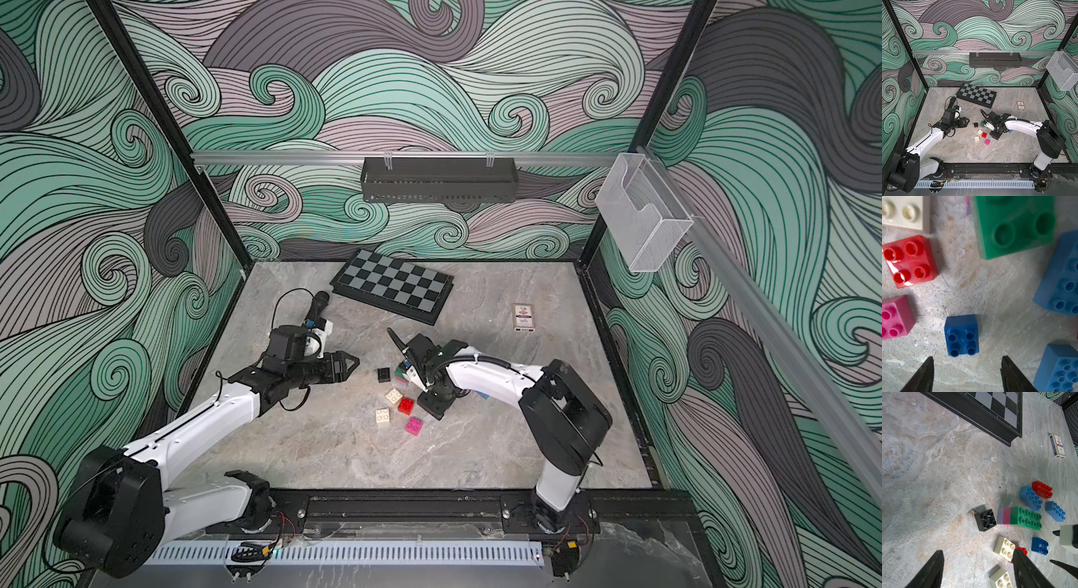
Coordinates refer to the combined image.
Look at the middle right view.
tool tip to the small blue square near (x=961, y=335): 2.1 cm.
